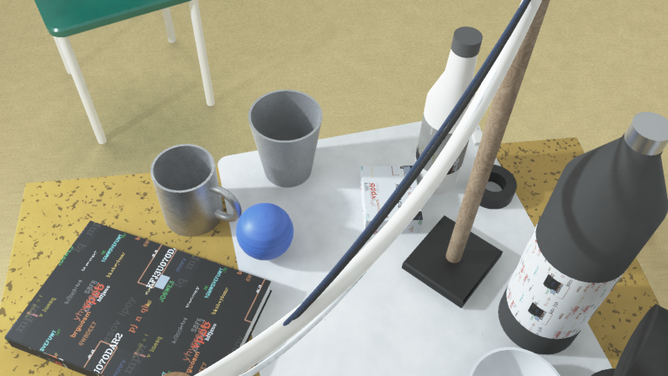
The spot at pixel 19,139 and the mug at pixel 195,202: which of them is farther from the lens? The spot at pixel 19,139
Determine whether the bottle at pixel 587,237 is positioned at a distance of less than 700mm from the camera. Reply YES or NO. YES
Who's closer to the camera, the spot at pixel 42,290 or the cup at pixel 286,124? The spot at pixel 42,290
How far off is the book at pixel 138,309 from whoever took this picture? About 688mm
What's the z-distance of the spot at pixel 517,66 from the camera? About 509mm
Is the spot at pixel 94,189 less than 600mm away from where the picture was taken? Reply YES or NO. NO
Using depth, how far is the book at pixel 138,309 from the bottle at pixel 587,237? About 459mm
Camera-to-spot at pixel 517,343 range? About 695mm
